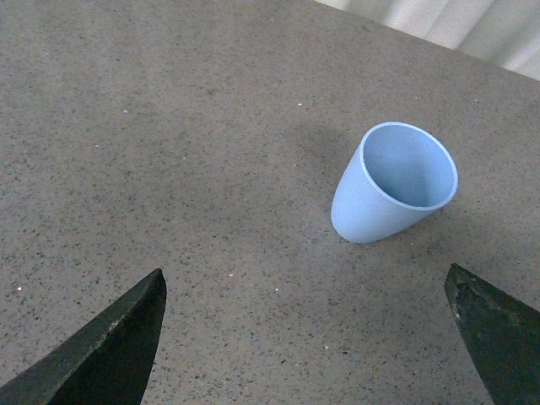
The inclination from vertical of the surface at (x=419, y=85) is 90°.
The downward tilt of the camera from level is 60°.
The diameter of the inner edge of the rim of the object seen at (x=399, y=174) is 0.075m.
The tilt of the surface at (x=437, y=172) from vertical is 6°.
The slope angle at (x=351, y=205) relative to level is 83°.
